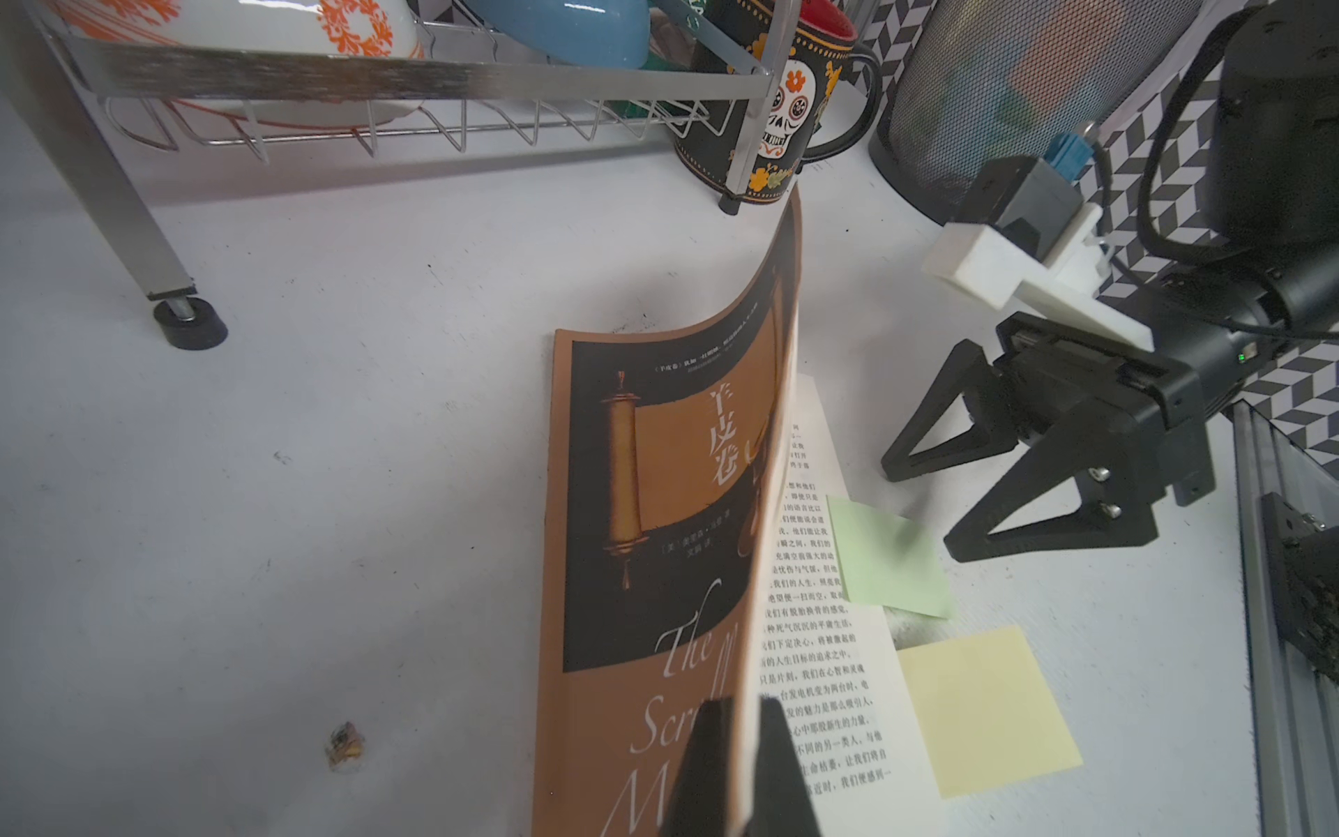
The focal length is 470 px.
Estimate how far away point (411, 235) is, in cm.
24.0
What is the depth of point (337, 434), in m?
0.179
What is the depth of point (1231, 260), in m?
0.198
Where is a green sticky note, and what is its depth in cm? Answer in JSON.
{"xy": [886, 559], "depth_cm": 24.0}
